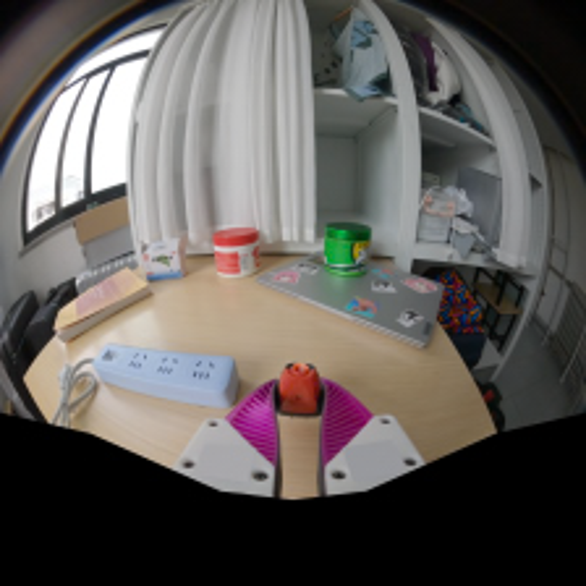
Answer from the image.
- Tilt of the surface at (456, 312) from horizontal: 31 degrees
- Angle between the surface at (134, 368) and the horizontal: 5 degrees
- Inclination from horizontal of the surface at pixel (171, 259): 83 degrees
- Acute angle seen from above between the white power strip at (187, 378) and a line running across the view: 1 degree
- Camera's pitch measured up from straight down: 62 degrees
